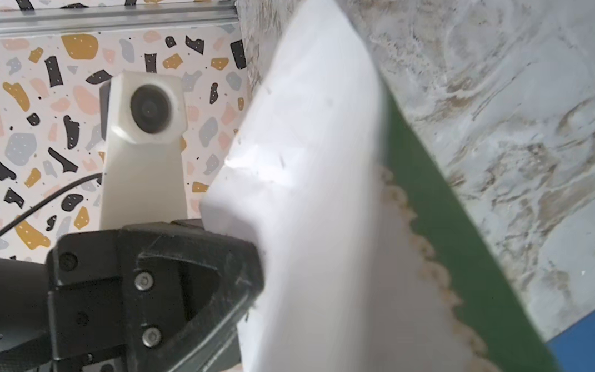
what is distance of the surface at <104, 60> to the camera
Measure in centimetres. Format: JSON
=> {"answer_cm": 69.7}
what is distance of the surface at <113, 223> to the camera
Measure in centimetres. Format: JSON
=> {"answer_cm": 16.8}
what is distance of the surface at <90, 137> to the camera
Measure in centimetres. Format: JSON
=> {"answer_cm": 67.9}
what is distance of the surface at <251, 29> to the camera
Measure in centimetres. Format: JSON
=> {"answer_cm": 68.9}
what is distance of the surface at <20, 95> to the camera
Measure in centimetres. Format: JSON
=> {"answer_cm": 62.8}
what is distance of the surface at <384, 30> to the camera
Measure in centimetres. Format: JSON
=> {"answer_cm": 40.6}
